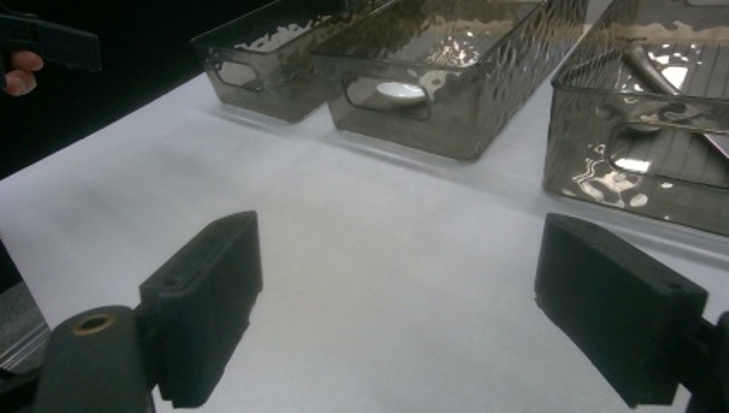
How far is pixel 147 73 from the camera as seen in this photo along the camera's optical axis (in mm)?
813

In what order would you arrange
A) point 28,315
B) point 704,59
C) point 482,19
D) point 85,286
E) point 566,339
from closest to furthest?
point 566,339 < point 85,286 < point 704,59 < point 482,19 < point 28,315

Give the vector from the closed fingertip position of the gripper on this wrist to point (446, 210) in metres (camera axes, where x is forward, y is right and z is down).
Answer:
(0.144, 0.047, -0.004)

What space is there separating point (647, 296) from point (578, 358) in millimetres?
131

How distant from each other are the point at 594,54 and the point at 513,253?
0.157 metres

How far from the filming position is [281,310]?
224 mm

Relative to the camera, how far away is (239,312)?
7.8 centimetres

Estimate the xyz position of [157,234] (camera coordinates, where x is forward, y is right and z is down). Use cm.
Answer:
(30.2, -16.8, 2.3)

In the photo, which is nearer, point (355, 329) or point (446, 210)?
point (355, 329)

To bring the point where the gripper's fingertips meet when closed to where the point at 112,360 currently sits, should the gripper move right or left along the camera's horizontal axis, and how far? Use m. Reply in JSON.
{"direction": "left", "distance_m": 0.043}

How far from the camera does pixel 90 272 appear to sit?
0.285 m

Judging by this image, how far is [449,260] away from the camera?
22.6 cm

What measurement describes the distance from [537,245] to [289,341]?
0.154m

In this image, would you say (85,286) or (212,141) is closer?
(85,286)

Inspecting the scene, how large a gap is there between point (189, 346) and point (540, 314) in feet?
0.581

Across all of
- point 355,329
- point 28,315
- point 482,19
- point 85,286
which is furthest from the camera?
point 28,315

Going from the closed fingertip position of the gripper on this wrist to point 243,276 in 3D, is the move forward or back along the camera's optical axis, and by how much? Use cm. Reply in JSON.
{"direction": "back", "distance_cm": 3.2}

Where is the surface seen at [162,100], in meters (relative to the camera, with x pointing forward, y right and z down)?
(0.513, -0.278, -0.146)

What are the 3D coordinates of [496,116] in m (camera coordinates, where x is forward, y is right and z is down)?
(0.286, 0.101, -0.069)

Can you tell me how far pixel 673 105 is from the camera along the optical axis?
172 millimetres

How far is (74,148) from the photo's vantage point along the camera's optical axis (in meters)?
0.455

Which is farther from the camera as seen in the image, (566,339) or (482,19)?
(482,19)

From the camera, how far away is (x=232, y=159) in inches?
14.36

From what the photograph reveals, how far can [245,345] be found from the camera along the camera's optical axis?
21.2cm

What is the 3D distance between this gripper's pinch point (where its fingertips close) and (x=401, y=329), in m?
0.106

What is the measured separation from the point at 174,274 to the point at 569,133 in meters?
0.215

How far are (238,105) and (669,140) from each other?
40.8 cm
